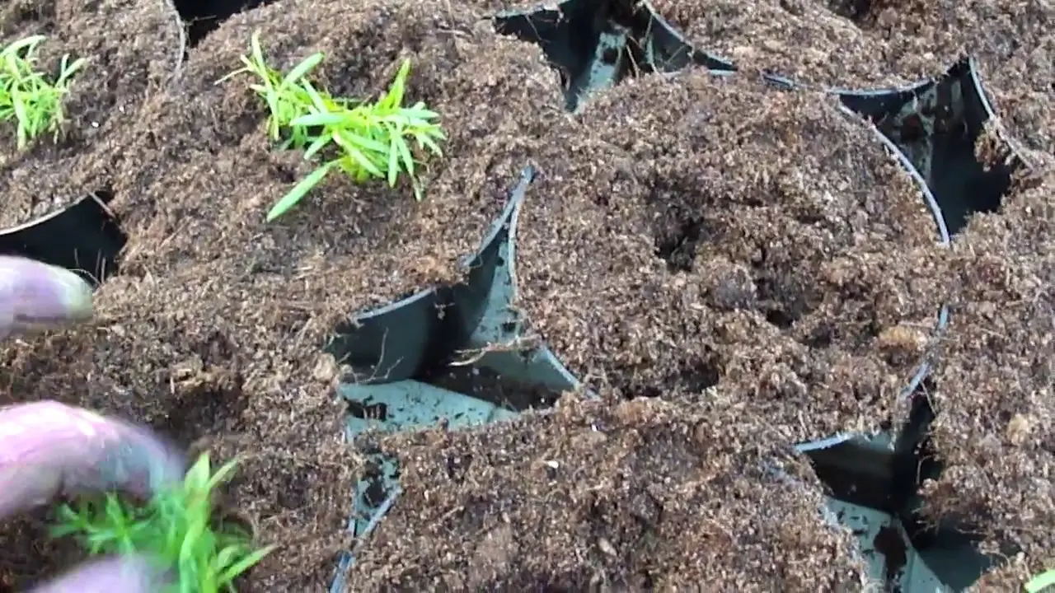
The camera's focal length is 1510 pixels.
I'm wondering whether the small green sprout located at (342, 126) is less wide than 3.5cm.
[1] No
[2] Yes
1

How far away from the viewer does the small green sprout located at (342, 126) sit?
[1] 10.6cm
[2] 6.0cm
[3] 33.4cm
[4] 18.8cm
3

